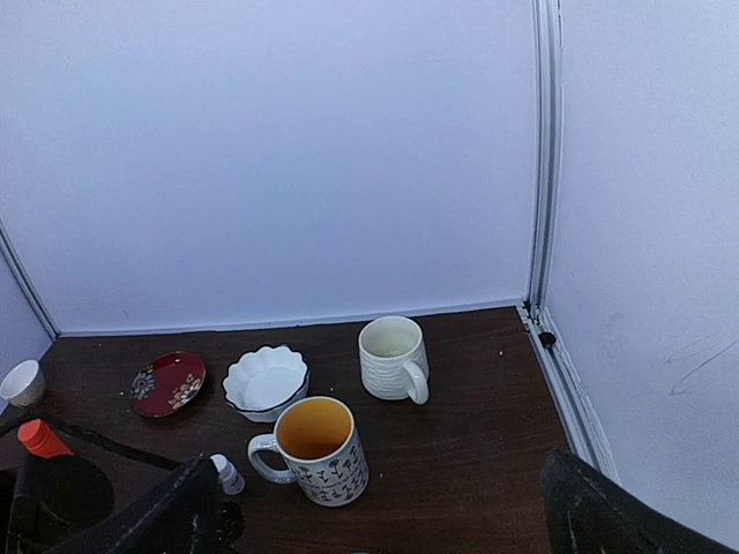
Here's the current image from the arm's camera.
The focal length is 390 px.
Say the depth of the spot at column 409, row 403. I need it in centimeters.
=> 54.5
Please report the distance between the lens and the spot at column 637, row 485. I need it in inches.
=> 13.9
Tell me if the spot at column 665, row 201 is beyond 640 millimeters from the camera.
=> nope
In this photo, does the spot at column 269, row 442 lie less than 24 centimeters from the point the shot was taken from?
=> nope
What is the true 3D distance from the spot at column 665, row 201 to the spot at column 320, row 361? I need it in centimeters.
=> 54.7
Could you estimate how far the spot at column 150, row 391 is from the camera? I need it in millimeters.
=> 600
